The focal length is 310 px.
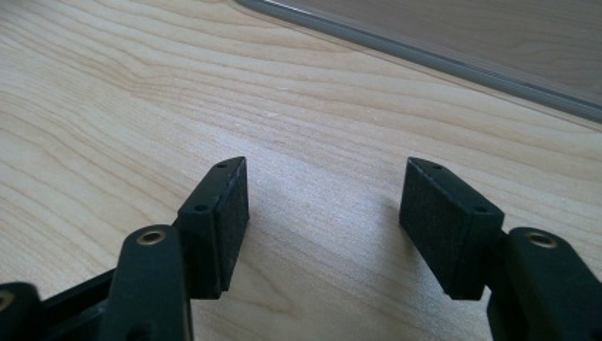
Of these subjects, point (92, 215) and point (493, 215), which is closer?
point (493, 215)

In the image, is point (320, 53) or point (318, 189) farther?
point (320, 53)

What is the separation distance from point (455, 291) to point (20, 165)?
6.00 inches

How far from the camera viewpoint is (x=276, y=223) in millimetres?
106

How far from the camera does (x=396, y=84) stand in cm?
13.8

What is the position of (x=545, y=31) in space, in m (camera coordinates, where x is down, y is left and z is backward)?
(-0.069, -0.123, -0.153)

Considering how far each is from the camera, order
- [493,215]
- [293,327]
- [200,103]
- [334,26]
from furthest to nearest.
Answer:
[334,26]
[200,103]
[293,327]
[493,215]

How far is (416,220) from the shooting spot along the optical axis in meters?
0.085

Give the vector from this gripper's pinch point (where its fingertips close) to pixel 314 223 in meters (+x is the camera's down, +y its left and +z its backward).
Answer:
(0.012, 0.004, 0.007)

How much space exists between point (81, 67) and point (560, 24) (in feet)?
0.775

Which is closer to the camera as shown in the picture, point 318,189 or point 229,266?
point 229,266

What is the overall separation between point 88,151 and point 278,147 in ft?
0.245

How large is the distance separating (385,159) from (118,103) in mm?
115

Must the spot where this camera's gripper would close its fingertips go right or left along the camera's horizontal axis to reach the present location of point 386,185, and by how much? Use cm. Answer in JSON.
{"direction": "right", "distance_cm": 2.3}

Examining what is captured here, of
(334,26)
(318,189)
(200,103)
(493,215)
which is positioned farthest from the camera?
(334,26)

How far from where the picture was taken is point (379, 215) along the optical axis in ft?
0.351

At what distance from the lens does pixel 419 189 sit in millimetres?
82

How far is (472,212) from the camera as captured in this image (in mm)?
64

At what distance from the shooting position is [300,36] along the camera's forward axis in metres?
0.154

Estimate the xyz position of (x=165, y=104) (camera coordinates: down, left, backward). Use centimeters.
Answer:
(-2.8, 5.8, -13.2)

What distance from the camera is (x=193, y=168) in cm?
11.6

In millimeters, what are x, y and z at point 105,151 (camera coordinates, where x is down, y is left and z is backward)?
(-7, 76, -120)

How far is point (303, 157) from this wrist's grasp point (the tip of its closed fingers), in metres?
0.015

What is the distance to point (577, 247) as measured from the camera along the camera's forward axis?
0.102 meters

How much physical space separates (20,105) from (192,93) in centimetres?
7.3

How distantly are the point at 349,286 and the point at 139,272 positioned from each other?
6.4 centimetres

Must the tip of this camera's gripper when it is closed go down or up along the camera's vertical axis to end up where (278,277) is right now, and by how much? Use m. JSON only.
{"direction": "down", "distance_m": 0.027}
